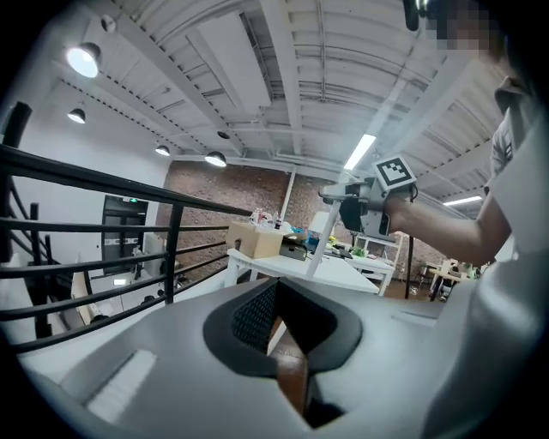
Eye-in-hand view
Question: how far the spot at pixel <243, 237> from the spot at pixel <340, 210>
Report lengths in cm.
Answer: 52.6 cm

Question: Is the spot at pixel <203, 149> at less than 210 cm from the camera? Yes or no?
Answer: no

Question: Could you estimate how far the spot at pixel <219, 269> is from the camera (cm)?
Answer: 144.3 cm

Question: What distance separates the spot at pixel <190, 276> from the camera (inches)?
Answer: 165.6 in

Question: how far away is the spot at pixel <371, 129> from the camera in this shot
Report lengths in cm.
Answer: 188.4 cm

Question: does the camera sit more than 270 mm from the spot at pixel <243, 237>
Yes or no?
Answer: yes

